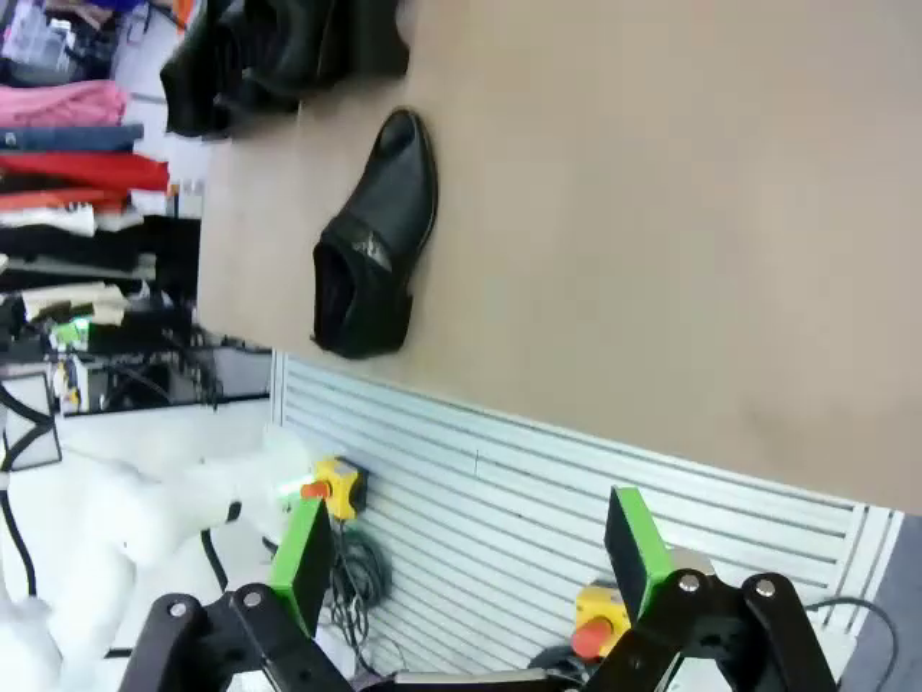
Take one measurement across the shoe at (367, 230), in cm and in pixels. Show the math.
Actual span: about 9.9 cm
Edges: (331, 222), (424, 245)
Apparent span = sqrt((424 - 331)^2 + (245 - 222)^2) = 96 px
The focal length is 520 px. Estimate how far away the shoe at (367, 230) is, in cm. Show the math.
Distance from the camera = focal length * actual span / apparent span = 520 * 9.9 / 96 = 53.6 cm
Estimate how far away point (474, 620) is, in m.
0.724
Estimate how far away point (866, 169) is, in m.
0.284
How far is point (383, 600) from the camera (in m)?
0.844
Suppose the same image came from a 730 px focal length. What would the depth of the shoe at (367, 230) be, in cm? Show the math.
Distance from the camera = focal length * actual span / apparent span = 730 * 9.9 / 96 = 75.3 cm
